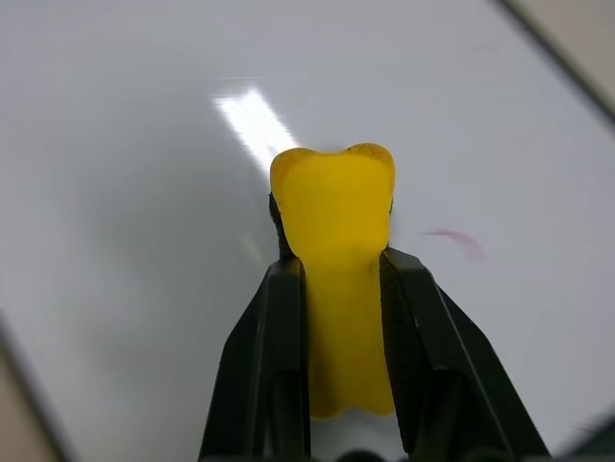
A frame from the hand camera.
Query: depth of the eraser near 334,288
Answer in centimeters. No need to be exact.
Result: 9 cm
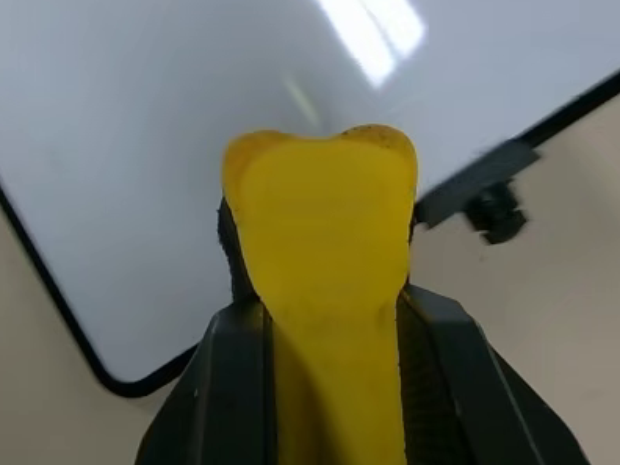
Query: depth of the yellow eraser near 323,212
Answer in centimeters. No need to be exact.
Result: 9 cm
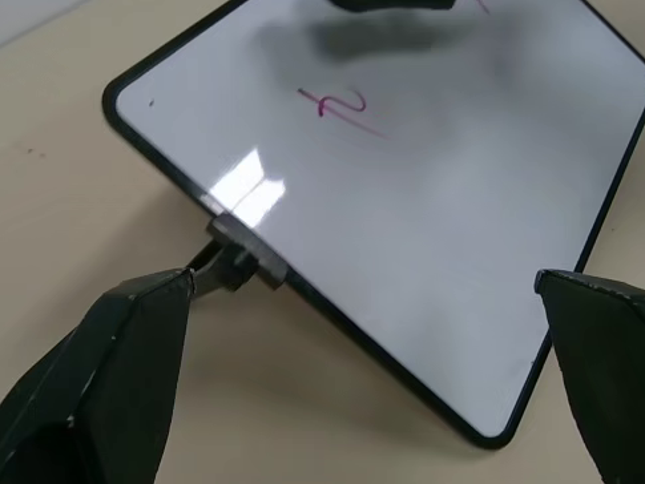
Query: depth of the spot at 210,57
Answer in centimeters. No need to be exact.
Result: 21 cm
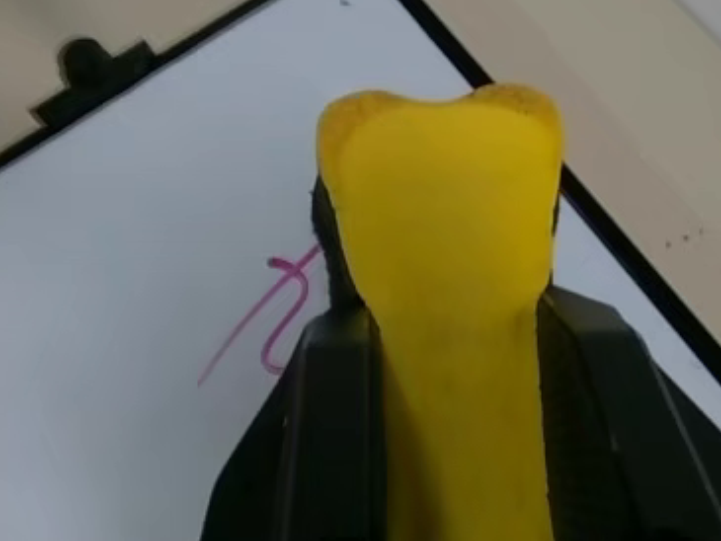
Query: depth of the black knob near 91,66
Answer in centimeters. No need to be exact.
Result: 20 cm
